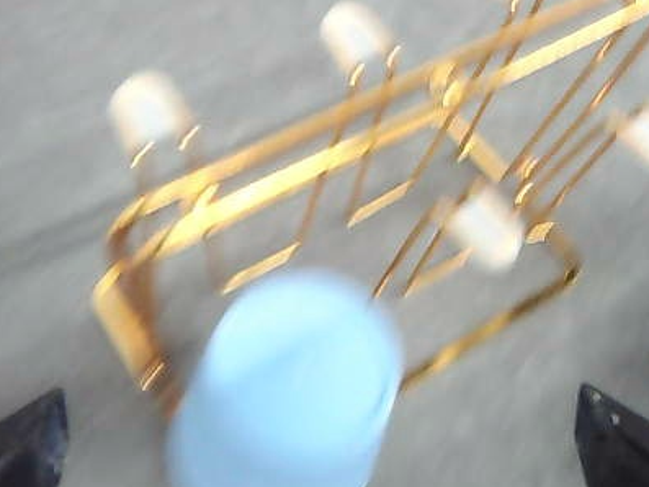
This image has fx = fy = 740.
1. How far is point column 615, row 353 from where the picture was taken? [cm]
39.8 cm
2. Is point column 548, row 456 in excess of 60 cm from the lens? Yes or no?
no
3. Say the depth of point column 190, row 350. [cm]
37.0 cm
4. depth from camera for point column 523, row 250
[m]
0.419 m
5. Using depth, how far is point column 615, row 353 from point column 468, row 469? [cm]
10.6 cm
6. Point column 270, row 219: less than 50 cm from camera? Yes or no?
yes
